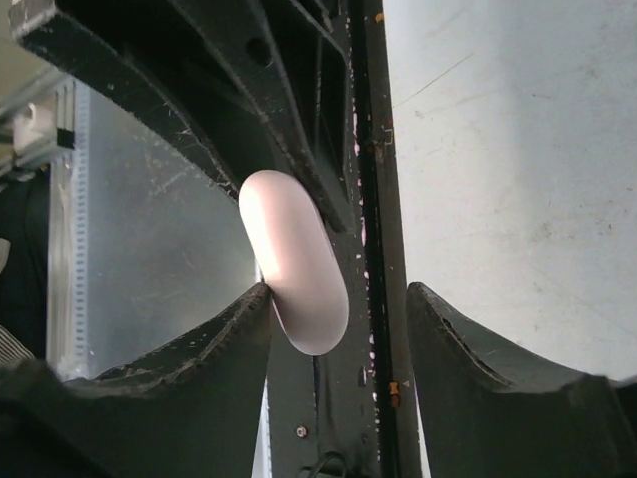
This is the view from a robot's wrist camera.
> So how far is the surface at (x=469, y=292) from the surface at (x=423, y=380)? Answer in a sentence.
Going straight from the surface at (x=469, y=292) to the surface at (x=423, y=380) covers 0.214 m.
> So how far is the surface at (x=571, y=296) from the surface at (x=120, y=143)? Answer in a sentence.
Going straight from the surface at (x=571, y=296) to the surface at (x=120, y=143) covers 0.579 m.
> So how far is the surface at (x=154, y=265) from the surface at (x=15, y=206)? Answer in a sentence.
Going straight from the surface at (x=154, y=265) to the surface at (x=15, y=206) covers 0.500 m.
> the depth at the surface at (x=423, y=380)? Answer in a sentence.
In this image, the depth of the surface at (x=423, y=380) is roughly 0.117 m.
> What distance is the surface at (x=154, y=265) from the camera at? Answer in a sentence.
From the viewpoint of this photo, the surface at (x=154, y=265) is 0.541 m away.
